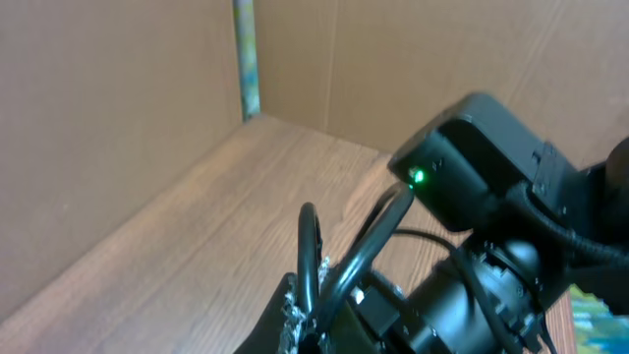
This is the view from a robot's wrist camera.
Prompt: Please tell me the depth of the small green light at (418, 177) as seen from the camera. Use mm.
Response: Around 184 mm.

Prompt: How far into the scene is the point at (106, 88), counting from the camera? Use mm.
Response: Around 507 mm.

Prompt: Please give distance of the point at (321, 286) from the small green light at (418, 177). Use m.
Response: Around 0.119 m.

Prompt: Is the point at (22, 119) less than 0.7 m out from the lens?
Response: Yep.

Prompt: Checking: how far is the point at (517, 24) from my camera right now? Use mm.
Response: Around 542 mm.

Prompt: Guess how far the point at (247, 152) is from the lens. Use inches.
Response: Around 31.7 in.

